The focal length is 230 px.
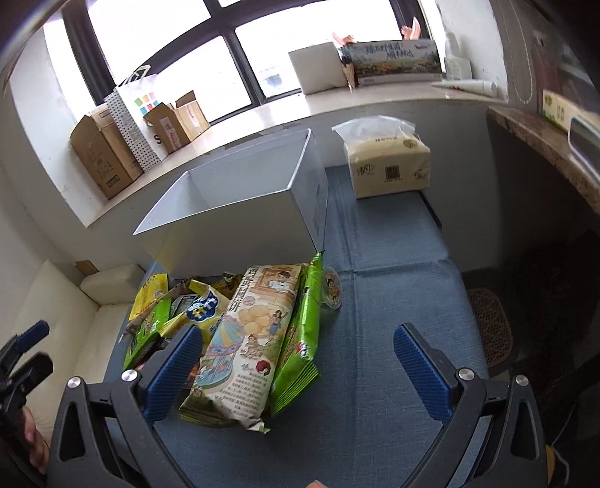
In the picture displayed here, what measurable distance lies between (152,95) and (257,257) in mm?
983

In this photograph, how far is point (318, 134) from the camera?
42.2cm

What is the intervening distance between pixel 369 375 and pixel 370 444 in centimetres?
6.9

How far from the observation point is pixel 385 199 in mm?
349

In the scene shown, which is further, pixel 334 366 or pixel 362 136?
pixel 362 136

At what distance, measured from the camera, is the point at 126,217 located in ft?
2.038

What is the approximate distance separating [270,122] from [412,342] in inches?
20.43

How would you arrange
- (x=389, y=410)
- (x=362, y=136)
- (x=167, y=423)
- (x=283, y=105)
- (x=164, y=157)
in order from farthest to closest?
(x=164, y=157)
(x=283, y=105)
(x=362, y=136)
(x=167, y=423)
(x=389, y=410)

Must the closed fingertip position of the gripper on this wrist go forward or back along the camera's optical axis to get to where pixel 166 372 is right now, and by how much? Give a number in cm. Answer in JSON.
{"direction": "back", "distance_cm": 5.8}

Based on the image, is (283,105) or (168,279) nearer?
(168,279)

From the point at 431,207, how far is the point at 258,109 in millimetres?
680

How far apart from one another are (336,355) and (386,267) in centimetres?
12.1

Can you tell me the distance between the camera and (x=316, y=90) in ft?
2.070

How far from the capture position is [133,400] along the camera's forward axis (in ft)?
0.163

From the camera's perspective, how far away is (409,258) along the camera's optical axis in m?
0.260

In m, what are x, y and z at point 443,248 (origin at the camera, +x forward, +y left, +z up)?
(0.251, -0.189, 0.014)

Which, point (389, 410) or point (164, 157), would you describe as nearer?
point (389, 410)

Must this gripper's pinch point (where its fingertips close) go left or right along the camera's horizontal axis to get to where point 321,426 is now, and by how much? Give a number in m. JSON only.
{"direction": "right", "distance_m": 0.022}

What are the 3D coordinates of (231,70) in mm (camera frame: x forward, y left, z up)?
(718, 277, 822)

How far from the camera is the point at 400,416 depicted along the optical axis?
0.504 feet

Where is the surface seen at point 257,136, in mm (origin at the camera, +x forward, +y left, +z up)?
(436, 82, 263)

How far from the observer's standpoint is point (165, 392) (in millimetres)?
68

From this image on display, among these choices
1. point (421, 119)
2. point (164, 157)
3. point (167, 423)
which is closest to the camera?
point (167, 423)

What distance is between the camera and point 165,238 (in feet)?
0.996

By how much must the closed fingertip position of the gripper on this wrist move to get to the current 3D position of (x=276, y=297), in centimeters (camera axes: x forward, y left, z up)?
(8.0, 1.9, 0.2)

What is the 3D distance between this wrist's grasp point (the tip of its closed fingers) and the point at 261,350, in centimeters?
6.0

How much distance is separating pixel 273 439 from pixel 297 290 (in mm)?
154
